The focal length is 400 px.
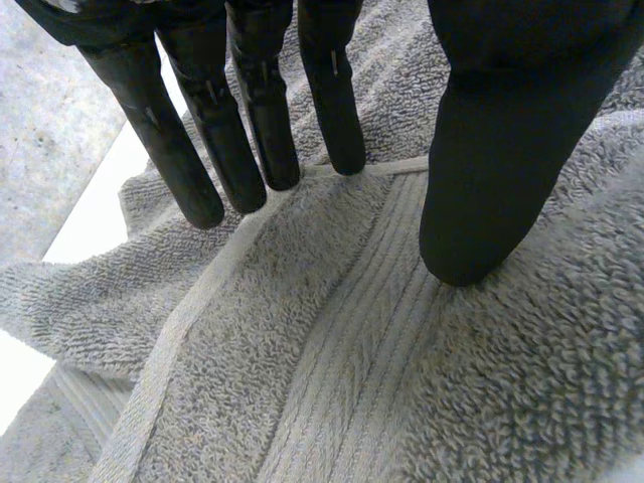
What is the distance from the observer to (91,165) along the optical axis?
0.586 meters

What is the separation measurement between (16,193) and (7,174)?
0.026 m

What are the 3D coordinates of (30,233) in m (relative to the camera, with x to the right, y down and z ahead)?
(-0.378, -0.014, 0.507)

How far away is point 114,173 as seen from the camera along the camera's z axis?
0.535m

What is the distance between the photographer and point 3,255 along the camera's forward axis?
0.479m

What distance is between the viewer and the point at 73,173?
1.851ft

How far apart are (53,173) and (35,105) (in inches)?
3.88

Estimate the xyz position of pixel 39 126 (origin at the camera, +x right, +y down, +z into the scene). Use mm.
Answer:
(-392, -164, 542)

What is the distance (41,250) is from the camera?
51.1cm

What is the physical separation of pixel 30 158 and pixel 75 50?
0.203 meters

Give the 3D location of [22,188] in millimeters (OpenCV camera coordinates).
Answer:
(-392, -73, 510)

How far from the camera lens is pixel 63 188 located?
55.0 cm

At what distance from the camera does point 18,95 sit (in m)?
0.530

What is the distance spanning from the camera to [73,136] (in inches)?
22.67

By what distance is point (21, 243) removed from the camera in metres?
0.497
